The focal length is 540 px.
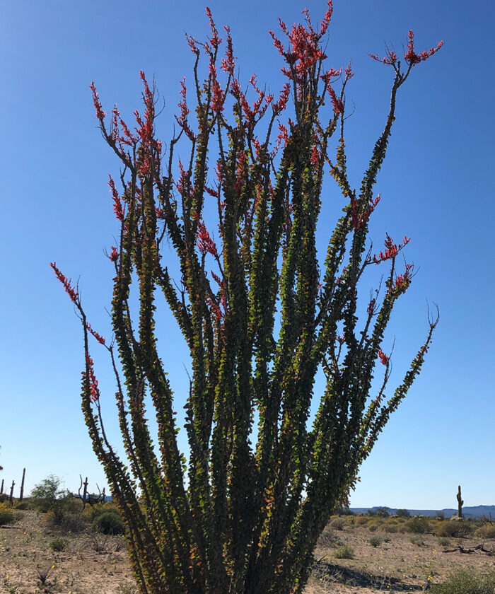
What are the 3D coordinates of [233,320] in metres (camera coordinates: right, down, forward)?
(-0.11, 0.19, 4.26)

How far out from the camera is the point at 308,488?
4.18 meters

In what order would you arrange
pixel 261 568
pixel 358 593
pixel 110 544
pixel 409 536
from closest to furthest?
pixel 261 568 → pixel 358 593 → pixel 110 544 → pixel 409 536

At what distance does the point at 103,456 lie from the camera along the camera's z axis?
4.61 m

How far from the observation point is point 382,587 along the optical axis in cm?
1084

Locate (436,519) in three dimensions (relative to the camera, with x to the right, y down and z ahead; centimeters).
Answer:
(1299, 1527, 3694)

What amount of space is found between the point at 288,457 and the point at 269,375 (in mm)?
644

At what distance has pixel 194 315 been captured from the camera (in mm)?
4395

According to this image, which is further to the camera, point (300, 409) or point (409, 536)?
point (409, 536)

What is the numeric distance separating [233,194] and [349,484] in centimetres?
260

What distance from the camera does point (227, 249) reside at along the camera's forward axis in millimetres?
4387

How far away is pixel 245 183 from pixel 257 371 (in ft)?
5.53

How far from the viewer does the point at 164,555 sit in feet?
13.7

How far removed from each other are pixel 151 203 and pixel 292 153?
1.30 metres

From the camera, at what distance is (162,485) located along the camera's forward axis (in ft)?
14.3

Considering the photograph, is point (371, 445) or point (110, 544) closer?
point (371, 445)

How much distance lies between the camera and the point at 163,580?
4.38 meters

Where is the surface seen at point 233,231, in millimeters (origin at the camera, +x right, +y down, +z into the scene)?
(-118, -534, 4395)

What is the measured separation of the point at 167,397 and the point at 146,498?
860 millimetres

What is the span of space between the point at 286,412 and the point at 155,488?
4.01ft

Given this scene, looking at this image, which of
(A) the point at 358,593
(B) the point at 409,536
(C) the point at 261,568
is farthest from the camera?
(B) the point at 409,536

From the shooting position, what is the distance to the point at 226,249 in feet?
14.4
